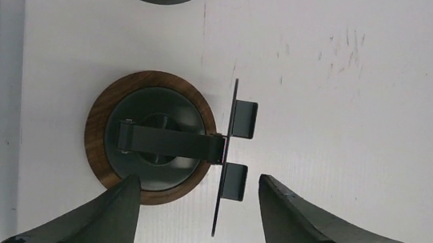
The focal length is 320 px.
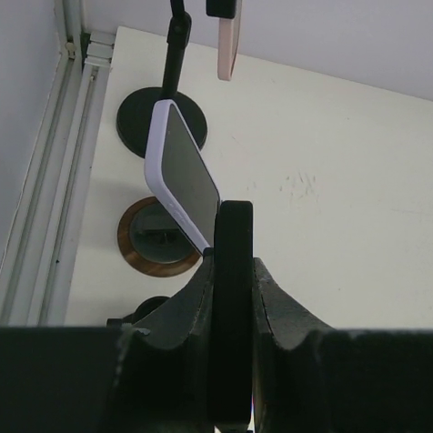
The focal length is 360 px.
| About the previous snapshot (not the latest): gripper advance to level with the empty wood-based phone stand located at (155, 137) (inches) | 1.7 |
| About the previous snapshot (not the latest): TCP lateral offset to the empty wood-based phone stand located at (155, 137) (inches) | left by 1.1 |
